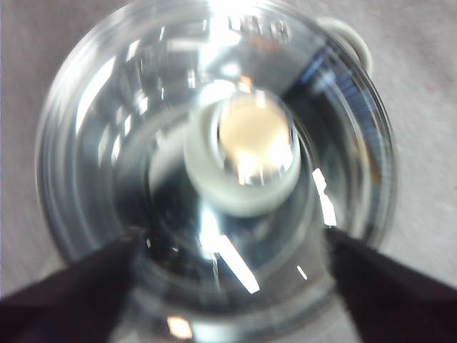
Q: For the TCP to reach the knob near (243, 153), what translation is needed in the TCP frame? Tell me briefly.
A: It needs 0.4 cm to the right, 2.2 cm up and 5.2 cm forward.
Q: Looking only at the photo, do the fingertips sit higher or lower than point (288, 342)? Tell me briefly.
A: The fingertips are higher in the photo.
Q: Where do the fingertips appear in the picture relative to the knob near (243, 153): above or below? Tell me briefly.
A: In the picture, the fingertips are below the knob near (243, 153).
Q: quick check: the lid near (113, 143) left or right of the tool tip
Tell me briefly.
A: Pretty sure it's left.
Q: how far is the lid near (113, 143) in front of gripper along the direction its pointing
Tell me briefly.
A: That'd be 13.3 cm.
